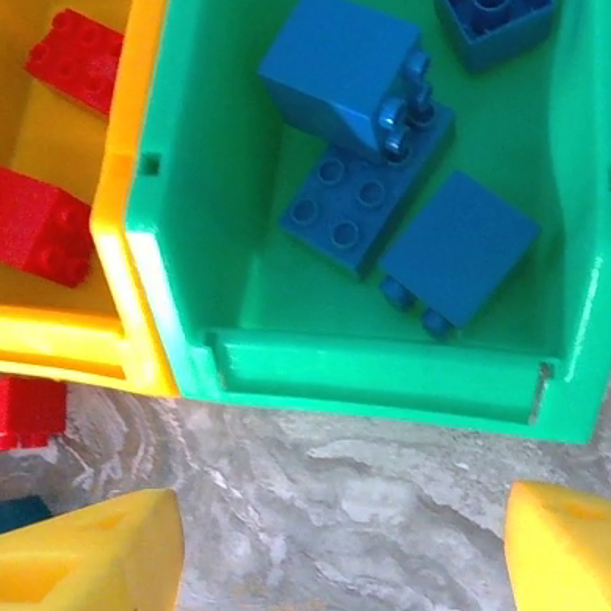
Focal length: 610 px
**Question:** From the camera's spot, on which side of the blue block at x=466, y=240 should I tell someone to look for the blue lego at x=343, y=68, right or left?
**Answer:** left

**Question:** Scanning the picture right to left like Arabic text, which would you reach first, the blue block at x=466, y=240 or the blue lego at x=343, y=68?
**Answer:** the blue block

